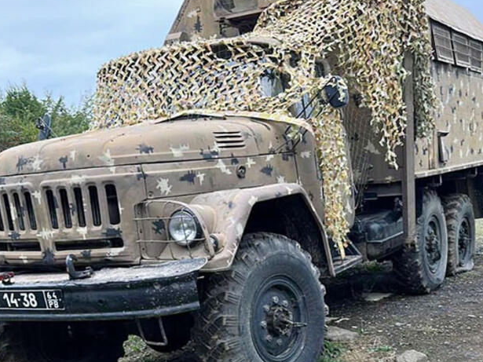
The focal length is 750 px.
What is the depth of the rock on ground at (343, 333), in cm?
621.1
